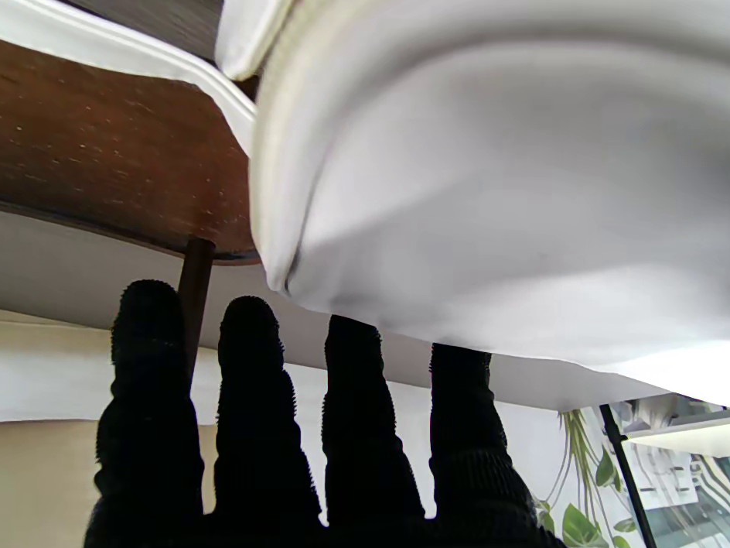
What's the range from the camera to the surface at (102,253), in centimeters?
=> 24.8 cm
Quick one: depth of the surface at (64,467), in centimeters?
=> 29.8 cm
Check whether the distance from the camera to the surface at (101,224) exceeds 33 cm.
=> no
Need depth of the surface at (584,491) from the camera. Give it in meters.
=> 0.877 m
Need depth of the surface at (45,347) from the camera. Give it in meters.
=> 0.321 m
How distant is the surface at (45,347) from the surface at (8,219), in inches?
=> 6.0 in
